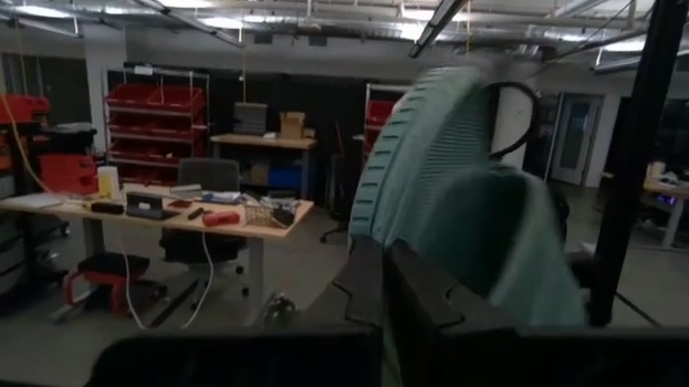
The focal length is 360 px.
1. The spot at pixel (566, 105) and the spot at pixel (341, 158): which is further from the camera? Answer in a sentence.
The spot at pixel (566, 105) is deeper.
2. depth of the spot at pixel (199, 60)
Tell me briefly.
Roughly 5.31 m.
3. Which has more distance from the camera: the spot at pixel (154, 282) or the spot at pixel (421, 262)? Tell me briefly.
The spot at pixel (154, 282).
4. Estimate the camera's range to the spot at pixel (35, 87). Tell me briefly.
Close to 5.05 m.
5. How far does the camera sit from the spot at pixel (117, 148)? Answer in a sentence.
I'd estimate 5.07 m.
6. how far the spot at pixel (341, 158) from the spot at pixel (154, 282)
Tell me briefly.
2.48 m
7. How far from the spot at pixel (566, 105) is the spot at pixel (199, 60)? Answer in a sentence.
It comes to 5.67 m.
